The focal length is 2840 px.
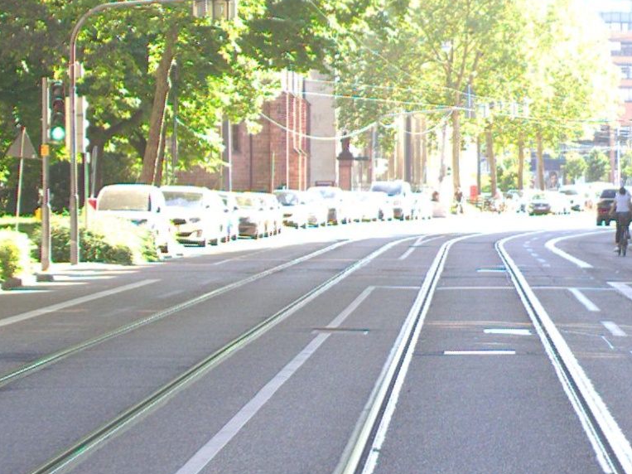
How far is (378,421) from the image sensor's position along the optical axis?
1819 centimetres

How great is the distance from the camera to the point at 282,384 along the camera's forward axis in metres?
20.9

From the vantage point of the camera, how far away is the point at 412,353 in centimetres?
2522

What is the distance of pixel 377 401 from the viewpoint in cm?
1953

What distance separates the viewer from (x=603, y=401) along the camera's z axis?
772 inches

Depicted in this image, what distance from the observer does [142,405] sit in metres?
19.3

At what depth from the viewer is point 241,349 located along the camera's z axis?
25.5 m
